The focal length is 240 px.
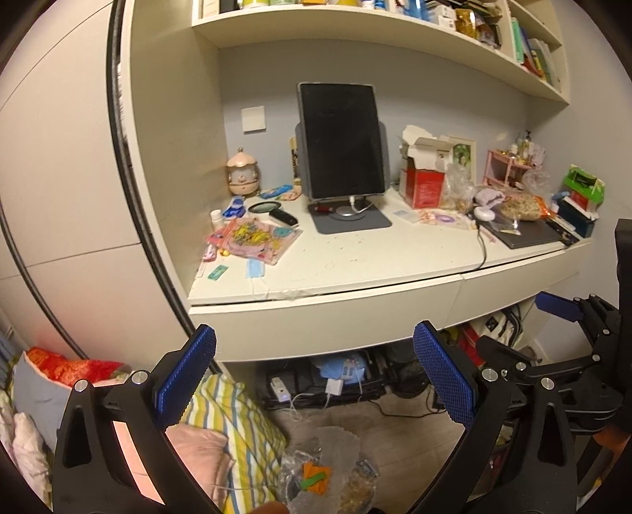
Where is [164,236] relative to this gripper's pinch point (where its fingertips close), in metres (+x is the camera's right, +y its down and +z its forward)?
(-0.253, -0.069, 0.226)

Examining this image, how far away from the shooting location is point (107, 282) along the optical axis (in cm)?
42.3

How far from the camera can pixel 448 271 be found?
469 mm

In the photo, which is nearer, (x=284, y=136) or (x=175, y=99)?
(x=175, y=99)

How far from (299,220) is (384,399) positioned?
0.862 meters

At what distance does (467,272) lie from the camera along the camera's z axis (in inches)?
18.93

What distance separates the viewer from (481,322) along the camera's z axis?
2.834 ft

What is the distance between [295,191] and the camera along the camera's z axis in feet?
2.801

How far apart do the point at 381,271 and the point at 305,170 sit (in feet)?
1.038

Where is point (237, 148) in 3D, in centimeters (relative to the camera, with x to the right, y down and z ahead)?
(-28.6, -40.5, 82.0)

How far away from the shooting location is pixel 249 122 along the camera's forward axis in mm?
769

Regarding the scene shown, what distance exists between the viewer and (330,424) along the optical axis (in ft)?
2.781

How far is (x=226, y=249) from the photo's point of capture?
53.7cm

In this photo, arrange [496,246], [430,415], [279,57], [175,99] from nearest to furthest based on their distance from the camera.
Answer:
1. [175,99]
2. [496,246]
3. [279,57]
4. [430,415]

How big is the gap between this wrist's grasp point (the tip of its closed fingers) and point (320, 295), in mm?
323

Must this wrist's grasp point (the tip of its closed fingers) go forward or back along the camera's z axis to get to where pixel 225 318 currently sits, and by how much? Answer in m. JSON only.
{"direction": "forward", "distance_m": 0.302}

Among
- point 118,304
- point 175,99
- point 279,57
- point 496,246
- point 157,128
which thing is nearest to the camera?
point 157,128

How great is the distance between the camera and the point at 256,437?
51.3 cm

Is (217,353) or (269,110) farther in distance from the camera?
(269,110)

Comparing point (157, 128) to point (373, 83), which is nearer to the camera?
point (157, 128)

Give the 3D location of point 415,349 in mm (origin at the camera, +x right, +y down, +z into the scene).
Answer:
(50, 45, 105)

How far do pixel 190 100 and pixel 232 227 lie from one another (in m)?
0.352

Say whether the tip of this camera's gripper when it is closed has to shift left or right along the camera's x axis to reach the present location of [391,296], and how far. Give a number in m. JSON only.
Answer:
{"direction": "right", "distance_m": 0.152}

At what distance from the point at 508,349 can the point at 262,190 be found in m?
0.934

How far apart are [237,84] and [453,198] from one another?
843 millimetres

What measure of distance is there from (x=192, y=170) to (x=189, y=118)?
0.131 meters

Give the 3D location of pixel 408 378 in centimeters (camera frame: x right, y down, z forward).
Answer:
(36.5, 46.8, 80.1)
